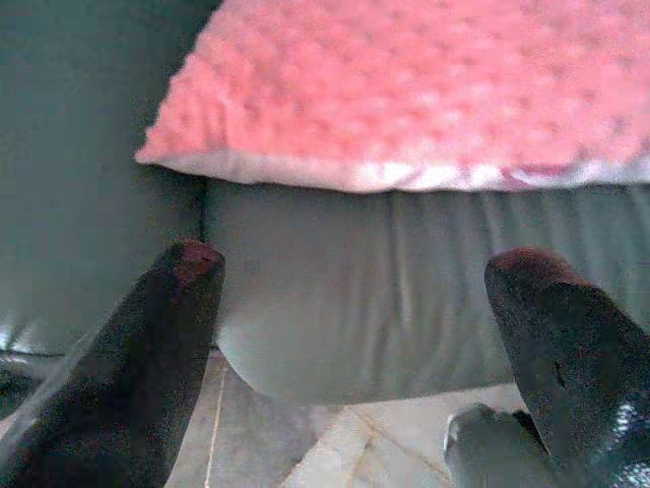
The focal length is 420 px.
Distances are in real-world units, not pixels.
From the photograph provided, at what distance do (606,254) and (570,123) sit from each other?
0.247 feet

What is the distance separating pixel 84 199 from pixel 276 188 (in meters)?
0.121

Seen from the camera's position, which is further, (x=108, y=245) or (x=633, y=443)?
(x=108, y=245)

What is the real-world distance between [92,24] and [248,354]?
0.869 feet

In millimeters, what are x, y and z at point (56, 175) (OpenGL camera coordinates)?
(-166, 42, -252)

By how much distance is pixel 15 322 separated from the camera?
0.233 meters

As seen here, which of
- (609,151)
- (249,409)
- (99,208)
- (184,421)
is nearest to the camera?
(184,421)

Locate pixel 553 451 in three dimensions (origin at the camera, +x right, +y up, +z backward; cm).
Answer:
(4.1, -3.8, -7.4)

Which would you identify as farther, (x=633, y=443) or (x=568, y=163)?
(x=568, y=163)

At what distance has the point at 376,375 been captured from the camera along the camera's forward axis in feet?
0.909

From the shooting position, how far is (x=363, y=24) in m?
0.281

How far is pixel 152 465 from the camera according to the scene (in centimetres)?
6.3

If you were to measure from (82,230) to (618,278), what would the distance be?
12.35 inches

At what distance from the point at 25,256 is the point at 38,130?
0.081 metres

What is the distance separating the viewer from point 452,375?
272mm

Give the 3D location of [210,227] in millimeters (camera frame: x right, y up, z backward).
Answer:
(-85, 12, -300)

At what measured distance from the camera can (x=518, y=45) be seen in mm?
249

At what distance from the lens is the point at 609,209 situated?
223mm

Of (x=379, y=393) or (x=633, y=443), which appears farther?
(x=379, y=393)

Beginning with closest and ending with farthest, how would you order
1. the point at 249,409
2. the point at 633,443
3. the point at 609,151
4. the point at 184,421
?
1. the point at 633,443
2. the point at 184,421
3. the point at 609,151
4. the point at 249,409

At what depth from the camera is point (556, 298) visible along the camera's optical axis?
0.239 feet

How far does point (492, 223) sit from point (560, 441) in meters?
0.180

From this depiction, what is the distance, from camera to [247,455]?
0.733 metres
